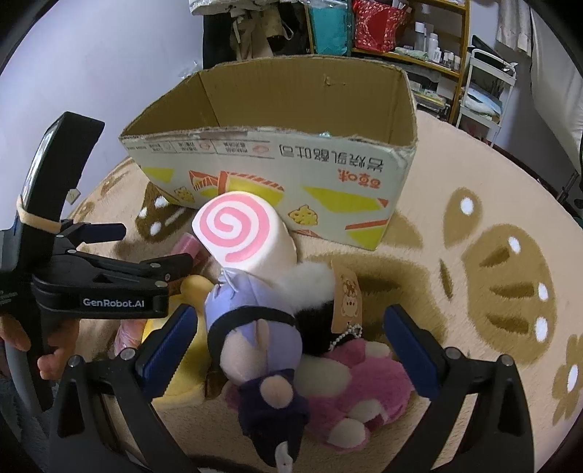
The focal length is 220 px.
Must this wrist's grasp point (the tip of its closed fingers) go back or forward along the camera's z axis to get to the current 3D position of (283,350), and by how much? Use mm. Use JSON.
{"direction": "back", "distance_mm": 39}

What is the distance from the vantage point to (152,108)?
17.7 centimetres

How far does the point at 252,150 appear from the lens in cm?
12.5

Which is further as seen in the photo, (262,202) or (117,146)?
(117,146)

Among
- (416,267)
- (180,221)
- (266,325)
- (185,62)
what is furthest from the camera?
(185,62)

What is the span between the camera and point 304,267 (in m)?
0.15

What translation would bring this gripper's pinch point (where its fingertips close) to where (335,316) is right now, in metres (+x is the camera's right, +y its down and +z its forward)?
(0.028, 0.011, 0.008)

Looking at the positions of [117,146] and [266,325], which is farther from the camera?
[117,146]

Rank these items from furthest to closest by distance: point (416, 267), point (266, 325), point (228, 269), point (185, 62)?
point (185, 62) > point (416, 267) > point (228, 269) > point (266, 325)

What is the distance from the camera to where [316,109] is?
22.6cm

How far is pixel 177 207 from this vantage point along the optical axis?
0.820 feet

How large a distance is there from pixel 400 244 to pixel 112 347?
0.31m

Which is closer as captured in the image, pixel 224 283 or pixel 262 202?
pixel 224 283

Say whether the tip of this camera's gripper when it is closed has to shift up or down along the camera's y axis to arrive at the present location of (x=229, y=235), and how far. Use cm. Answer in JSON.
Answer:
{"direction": "up", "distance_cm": 4.0}

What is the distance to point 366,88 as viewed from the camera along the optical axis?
180 mm

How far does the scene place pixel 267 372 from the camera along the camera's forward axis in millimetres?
84

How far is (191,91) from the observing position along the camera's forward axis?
0.707 ft

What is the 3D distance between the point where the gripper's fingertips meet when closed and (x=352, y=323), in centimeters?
5.3

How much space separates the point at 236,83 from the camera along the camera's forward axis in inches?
8.60

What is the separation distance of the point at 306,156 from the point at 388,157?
0.143 ft

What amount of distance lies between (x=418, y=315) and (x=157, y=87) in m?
1.37

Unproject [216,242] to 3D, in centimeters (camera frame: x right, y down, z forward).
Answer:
(-4.9, 0.0, 14.5)

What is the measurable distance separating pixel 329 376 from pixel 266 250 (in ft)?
0.28

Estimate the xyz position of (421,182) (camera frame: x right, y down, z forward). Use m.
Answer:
(0.149, -0.067, 0.218)

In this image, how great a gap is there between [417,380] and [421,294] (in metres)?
0.11

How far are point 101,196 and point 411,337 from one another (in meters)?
0.51

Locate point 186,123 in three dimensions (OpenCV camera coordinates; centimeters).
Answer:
(-13.0, -14.9, 23.2)
